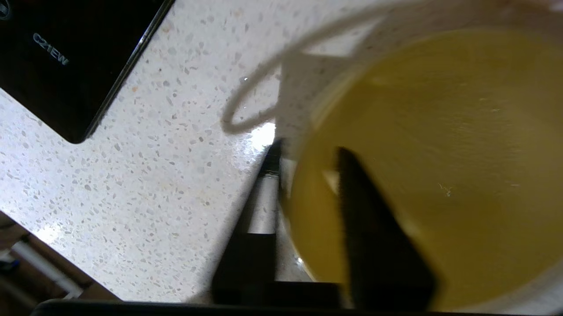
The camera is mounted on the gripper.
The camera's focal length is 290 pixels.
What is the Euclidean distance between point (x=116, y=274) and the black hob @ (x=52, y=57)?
16.3 centimeters
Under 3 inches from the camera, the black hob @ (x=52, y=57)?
No
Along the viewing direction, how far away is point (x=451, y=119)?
13.1 centimeters
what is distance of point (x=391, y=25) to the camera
13.2 centimeters
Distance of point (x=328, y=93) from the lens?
14.8 centimeters
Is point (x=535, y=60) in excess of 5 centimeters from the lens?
Yes
